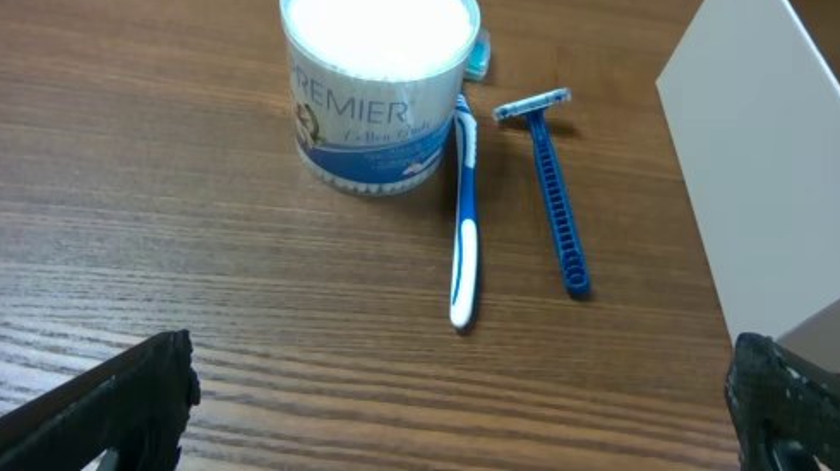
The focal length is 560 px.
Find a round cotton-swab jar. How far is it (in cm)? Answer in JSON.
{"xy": [381, 16], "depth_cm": 22.0}
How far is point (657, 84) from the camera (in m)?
0.350
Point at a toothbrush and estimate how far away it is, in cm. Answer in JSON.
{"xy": [465, 262], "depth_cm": 23.3}
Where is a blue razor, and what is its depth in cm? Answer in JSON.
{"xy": [528, 108], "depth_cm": 29.7}
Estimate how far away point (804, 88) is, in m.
0.218
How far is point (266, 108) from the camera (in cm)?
28.3
